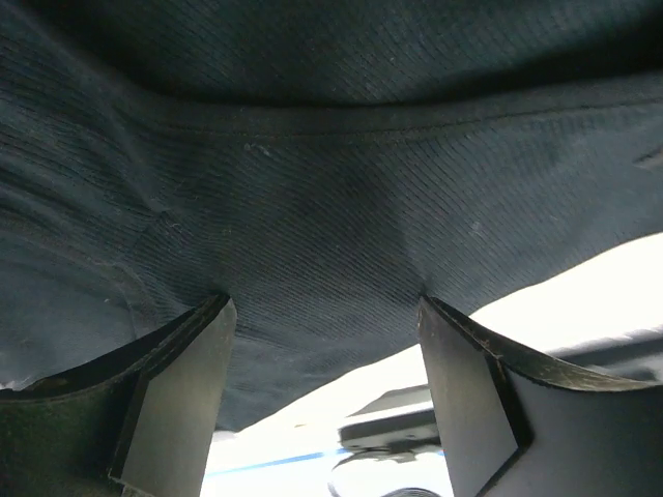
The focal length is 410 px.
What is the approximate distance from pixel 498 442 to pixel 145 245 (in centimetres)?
10.3

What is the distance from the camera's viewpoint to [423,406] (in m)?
0.246

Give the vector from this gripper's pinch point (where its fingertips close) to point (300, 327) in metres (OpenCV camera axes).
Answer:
(-0.008, 0.011, 0.003)

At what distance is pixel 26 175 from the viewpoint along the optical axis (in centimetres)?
10.0

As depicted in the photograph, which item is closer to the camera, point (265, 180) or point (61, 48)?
point (61, 48)

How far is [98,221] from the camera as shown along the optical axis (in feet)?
0.365

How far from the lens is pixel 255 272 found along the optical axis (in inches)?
5.13

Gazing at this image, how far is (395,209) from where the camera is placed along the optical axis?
114 millimetres

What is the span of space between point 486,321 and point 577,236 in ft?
0.177

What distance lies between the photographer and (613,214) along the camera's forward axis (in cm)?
12.7

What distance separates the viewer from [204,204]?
0.108 m

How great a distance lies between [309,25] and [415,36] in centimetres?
2.1

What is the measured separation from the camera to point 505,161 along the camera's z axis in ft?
0.344

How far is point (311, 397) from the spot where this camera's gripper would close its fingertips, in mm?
88

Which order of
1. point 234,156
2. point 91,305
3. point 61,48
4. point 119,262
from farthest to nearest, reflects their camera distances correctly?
point 91,305
point 119,262
point 234,156
point 61,48

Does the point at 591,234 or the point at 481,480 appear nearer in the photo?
the point at 481,480

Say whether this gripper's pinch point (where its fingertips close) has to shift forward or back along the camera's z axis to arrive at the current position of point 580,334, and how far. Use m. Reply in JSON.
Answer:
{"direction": "forward", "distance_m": 0.039}

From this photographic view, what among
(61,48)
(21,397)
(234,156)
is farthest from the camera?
(234,156)

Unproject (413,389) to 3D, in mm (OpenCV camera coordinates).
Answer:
(45, 76, 222)

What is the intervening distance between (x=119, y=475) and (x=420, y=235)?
0.093 metres

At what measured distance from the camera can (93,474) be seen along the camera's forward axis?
6.5 centimetres

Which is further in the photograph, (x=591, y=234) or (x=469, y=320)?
(x=591, y=234)

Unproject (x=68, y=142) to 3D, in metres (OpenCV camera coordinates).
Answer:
(-0.062, -0.026, 0.095)

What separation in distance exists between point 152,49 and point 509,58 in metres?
0.073

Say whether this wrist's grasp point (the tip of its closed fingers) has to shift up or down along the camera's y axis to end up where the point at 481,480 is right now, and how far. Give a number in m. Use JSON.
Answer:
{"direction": "down", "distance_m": 0.032}

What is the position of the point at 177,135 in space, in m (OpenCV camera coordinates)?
(-0.035, -0.026, 0.091)

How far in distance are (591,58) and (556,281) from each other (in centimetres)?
9.0
